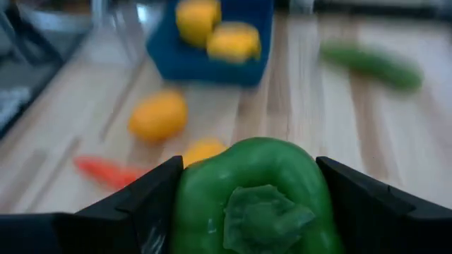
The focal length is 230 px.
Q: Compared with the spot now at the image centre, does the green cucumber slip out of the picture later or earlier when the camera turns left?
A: earlier
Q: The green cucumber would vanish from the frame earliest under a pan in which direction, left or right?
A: left
